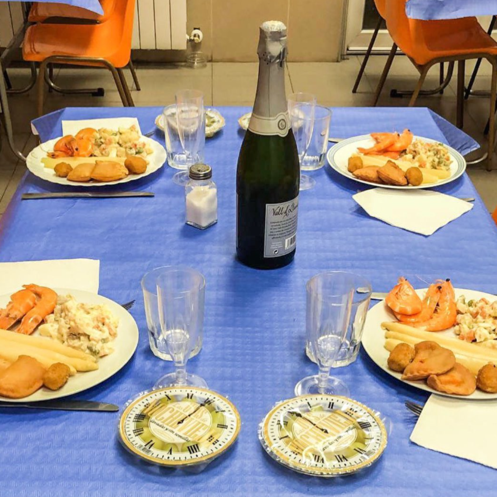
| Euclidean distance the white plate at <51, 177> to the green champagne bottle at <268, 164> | 0.4 meters |
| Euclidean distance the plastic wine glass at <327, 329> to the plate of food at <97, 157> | 0.6 meters |
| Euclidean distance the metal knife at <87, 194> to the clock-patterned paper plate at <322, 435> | 0.6 meters |
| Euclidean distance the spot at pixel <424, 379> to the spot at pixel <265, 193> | 0.3 meters |
